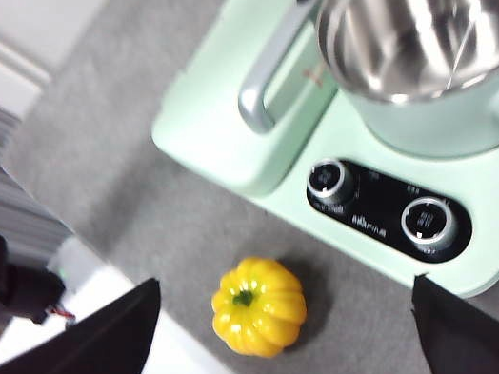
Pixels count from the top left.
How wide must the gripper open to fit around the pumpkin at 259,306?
It's about 8.4cm across.
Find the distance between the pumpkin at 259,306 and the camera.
Roughly 35.0cm from the viewpoint.
